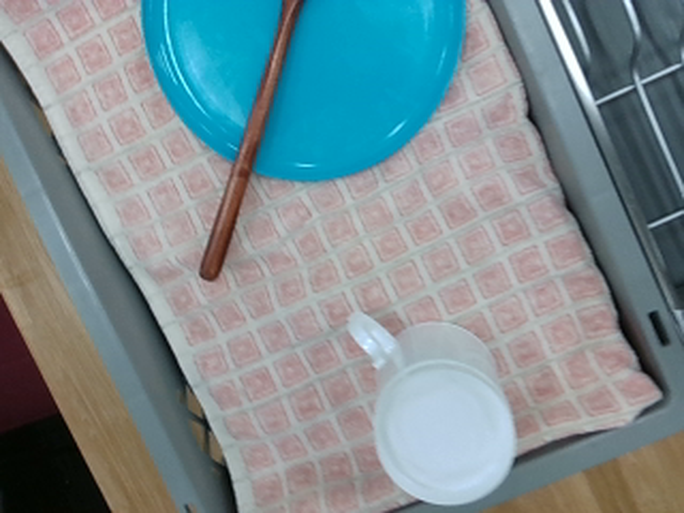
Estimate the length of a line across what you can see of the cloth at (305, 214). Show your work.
True size ≈ 24.7 cm
Endpoints: (142, 287), (525, 118)
Size in pixels = √((525 - 142)² + (287 - 118)²) = 419 px
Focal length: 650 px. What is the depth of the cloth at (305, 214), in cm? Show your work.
Distance from the camera = focal length · true size / size in pixels = 650 · 24.7 / 419 = 38.3 cm
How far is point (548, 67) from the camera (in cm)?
33.7
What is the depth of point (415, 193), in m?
0.378
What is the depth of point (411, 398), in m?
0.309
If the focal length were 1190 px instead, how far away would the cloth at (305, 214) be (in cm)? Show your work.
Distance from the camera = focal length · true size / size in pixels = 1190 · 24.7 / 419 = 70.2 cm
